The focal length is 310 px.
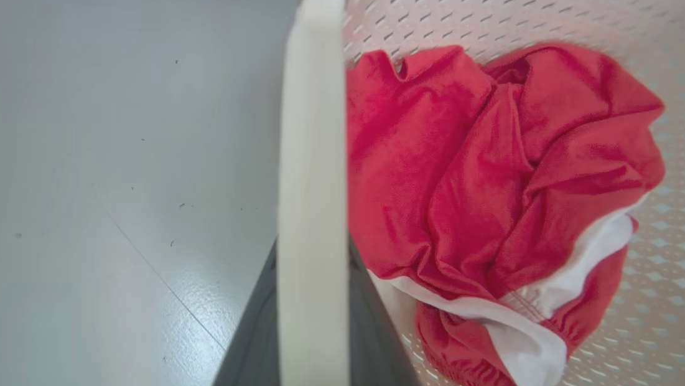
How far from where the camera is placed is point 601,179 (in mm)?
182

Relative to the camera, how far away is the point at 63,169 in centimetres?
20.9

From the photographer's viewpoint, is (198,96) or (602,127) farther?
(198,96)

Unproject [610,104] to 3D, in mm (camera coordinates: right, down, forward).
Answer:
(163, -54, 188)

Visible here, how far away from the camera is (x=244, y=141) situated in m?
0.244

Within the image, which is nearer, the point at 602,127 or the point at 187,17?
the point at 602,127

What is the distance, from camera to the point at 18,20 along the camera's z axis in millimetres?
195

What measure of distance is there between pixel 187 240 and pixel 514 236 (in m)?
0.228

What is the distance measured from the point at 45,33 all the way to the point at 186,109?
12.1 cm

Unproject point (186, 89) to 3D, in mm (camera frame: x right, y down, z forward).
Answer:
(-131, -87, 236)

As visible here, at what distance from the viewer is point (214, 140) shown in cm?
24.2

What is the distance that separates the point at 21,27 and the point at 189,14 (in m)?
0.128

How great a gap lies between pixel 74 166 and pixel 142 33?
120mm

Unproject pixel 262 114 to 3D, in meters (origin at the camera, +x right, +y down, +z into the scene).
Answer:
(-0.070, -0.067, 0.251)

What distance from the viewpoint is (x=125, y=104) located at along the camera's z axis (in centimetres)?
22.1

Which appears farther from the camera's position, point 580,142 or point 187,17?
point 187,17

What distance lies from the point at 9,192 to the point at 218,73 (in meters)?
0.183

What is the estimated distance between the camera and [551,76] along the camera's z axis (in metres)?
0.189

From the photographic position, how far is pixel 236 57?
0.247m

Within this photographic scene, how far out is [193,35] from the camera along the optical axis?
236mm

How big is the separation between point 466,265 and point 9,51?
36.7 cm
